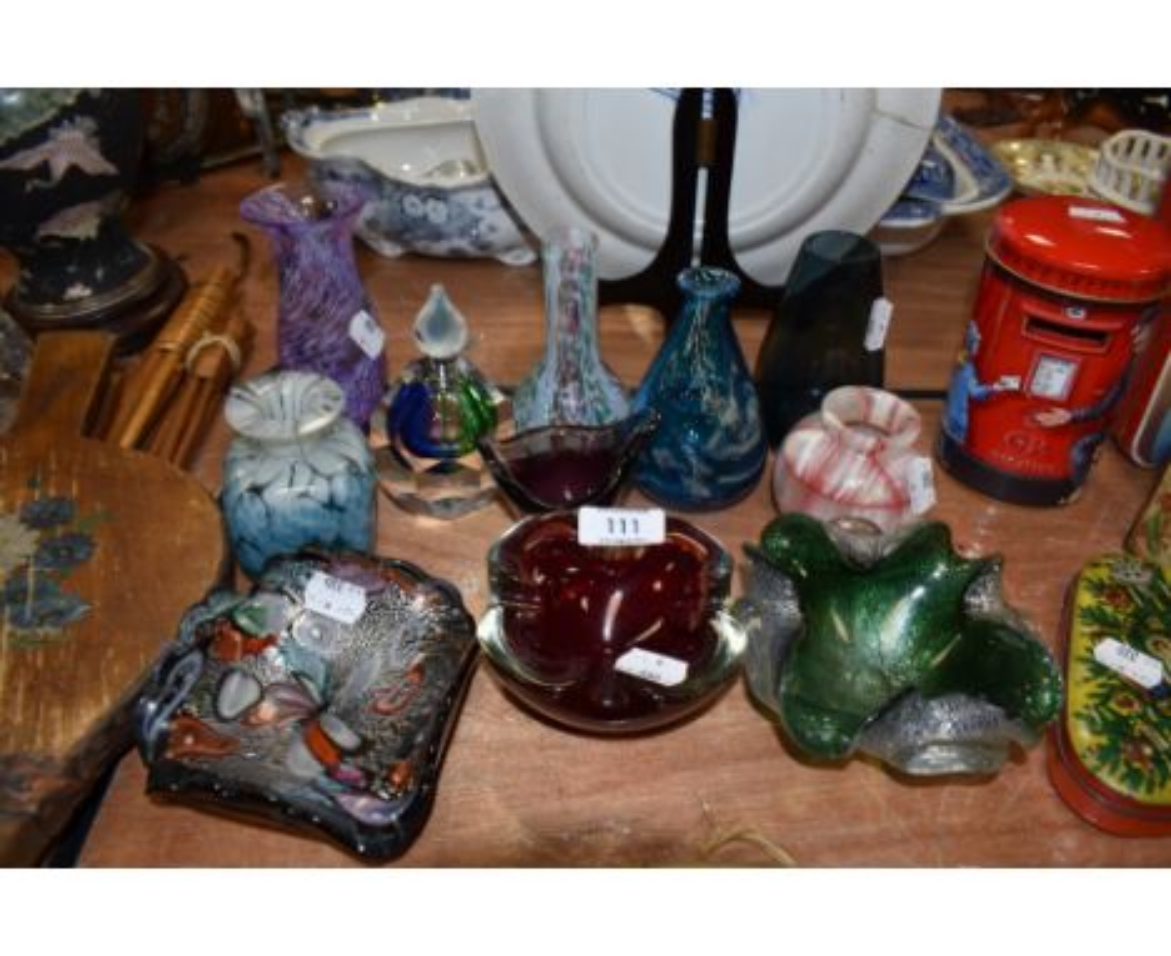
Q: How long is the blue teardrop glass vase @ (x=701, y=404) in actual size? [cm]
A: About 13.1 centimeters, I think.
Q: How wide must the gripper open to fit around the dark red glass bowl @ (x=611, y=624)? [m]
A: It measures about 0.129 meters.
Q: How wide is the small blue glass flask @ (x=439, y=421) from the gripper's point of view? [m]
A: The small blue glass flask @ (x=439, y=421): about 0.062 meters.
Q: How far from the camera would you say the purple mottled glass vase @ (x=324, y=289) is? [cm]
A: Its depth is about 82.3 centimeters.
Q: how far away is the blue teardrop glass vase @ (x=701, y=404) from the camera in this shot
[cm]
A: About 76.1 centimeters.
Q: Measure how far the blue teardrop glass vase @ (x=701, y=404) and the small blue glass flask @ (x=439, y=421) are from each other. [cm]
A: My estimate is 15.5 centimeters.
